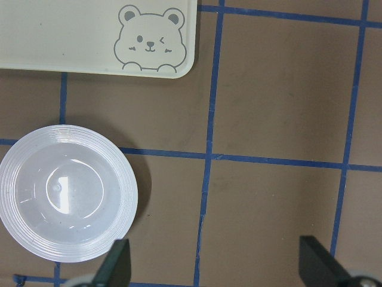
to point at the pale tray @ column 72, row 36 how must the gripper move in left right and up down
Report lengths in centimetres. 20.5 centimeters to the left, 20.2 centimeters up
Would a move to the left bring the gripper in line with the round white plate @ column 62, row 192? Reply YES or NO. YES
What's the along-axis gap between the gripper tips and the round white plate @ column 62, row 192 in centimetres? 30.2 centimeters
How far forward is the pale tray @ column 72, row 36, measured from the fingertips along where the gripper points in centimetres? 30.0 centimeters
